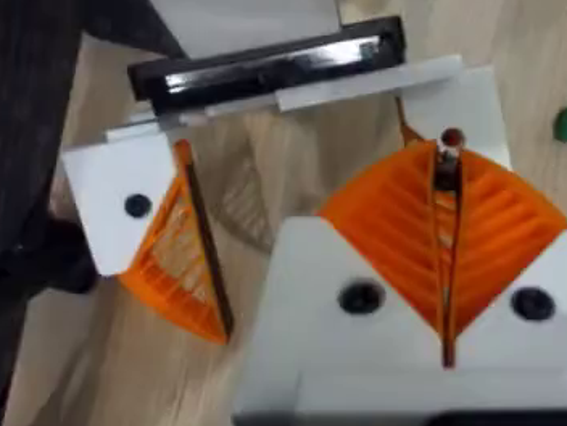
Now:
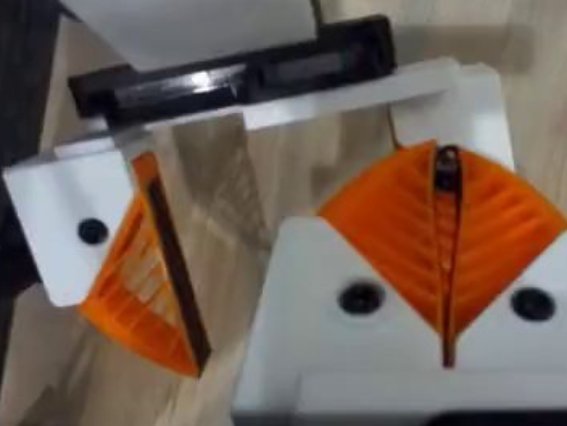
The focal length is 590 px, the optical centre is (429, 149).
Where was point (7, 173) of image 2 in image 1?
[64, 153]
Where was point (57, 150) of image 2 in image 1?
[108, 134]
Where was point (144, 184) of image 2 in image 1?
[183, 166]
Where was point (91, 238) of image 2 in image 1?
[136, 211]
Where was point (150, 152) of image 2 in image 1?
[186, 140]
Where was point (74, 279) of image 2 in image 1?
[118, 251]
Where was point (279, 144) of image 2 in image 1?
[283, 156]
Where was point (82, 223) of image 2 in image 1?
[130, 198]
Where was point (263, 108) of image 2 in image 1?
[294, 92]
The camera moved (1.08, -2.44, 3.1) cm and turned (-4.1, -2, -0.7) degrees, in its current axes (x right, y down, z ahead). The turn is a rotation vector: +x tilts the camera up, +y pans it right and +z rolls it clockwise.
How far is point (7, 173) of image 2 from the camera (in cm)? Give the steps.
Match in image 1: (64, 153)
Lens distortion: small
With the camera's turn undone = (64, 153) rotated by (4.1, 2, 0.7) degrees = (91, 107)
Disparity in x = 91 - 7 = 84 px
Pixels from centre = 91 - 429 = -338 px
Depth = (focal length * move right - pixels from centre * move ahead) / disparity = (590 * 1.08 - (-338) * 3.1) / 84 = (637.2 - (-1047.8)) / 84 = 1685 / 84 = 20.1 cm
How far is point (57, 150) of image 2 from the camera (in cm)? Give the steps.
Match in image 1: (108, 134)
Lens distortion: small
With the camera's turn undone = (108, 134) rotated by (4.1, 2, 0.7) degrees = (133, 89)
Disparity in x = 133 - 57 = 76 px
Pixels from centre = 133 - 429 = -296 px
Depth = (focal length * move right - pixels from centre * move ahead) / disparity = (590 * 1.08 - (-296) * 3.1) / 76 = (637.2 - (-917.6)) / 76 = 1554.8 / 76 = 20.5 cm
